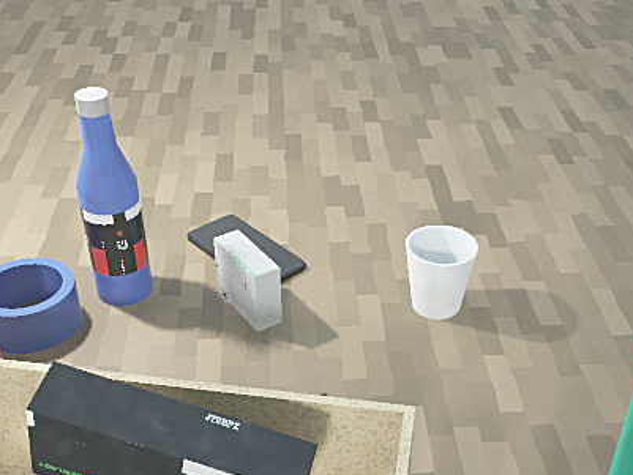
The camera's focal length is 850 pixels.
The spot at (136, 261) has a depth from the camera of 0.91 m.
The camera is separated from the cup at (439, 280) by 0.87 m.
The additional distance from the camera to the spot at (300, 168), beyond the box at (248, 280), is 0.32 m.
From the camera's viewpoint, the farther of the spot at (464, 464) and the bottle at (111, 207) is the bottle at (111, 207).
From where the picture was taken, the spot at (166, 283) is about 0.96 m away.
